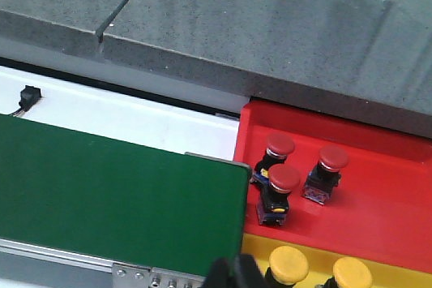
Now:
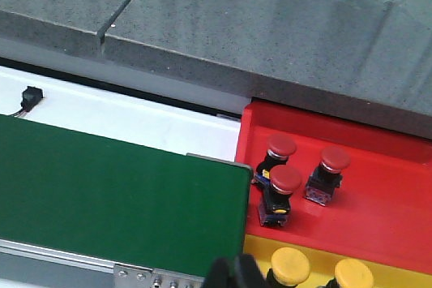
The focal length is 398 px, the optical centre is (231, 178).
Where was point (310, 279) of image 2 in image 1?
[308, 278]
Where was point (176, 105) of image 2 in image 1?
[174, 105]
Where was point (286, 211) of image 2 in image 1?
[285, 210]
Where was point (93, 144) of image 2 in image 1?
[91, 143]
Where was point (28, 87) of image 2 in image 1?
[27, 86]
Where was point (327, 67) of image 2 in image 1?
[326, 66]
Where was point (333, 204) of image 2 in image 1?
[332, 202]
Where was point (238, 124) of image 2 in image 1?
[237, 123]
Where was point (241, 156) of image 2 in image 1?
[240, 156]
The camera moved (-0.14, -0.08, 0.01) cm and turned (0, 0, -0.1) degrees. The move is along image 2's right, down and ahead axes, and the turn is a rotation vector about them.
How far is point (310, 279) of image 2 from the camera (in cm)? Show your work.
In image 1: (308, 278)
Lens distortion: small
Without the rotation = (308, 278) rotated by (0, 0, 0.1) degrees = (308, 278)
Disparity in x = 308 - 310 = -2 px, too small to triangulate
Estimated depth ≈ 45.4 cm
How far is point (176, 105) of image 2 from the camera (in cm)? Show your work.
In image 1: (174, 105)
Lens distortion: small
Without the rotation = (174, 105) rotated by (0, 0, 0.1) degrees = (174, 105)
Disparity in x = 174 - 176 = -2 px, too small to triangulate
Estimated depth ≈ 62.7 cm
